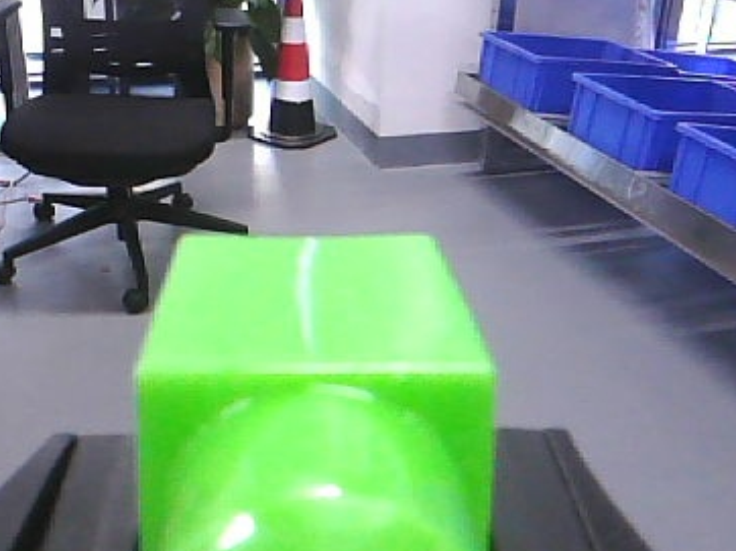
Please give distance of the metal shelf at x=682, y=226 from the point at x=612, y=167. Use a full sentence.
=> The vector from the metal shelf at x=682, y=226 to the point at x=612, y=167 has a length of 28 cm.
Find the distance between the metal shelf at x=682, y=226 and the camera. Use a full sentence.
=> The depth of the metal shelf at x=682, y=226 is 217 cm.
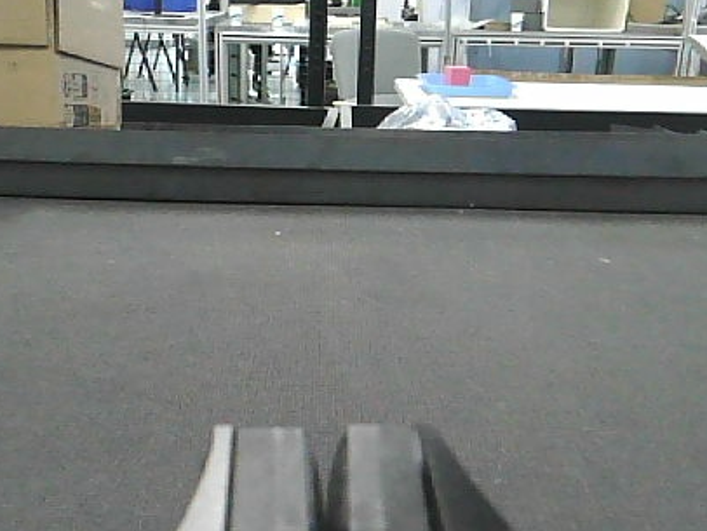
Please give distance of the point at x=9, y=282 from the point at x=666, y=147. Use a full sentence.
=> The vector from the point at x=9, y=282 to the point at x=666, y=147 has a length of 66 cm.
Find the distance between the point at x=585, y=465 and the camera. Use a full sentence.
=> The depth of the point at x=585, y=465 is 46 cm.
